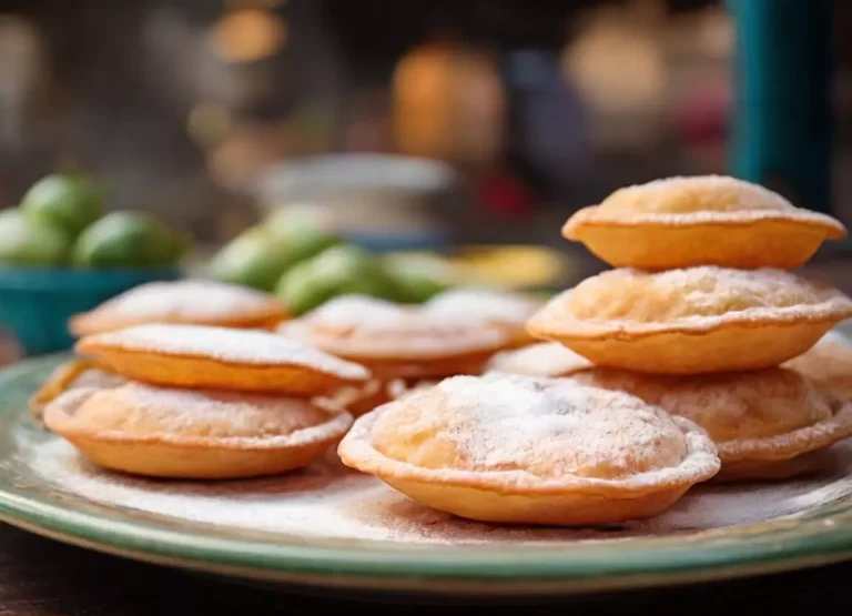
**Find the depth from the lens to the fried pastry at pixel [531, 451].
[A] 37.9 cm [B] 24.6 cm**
[A]

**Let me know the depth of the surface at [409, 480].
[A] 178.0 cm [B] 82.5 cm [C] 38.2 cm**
[C]

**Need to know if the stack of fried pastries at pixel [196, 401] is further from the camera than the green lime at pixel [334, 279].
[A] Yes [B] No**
[B]

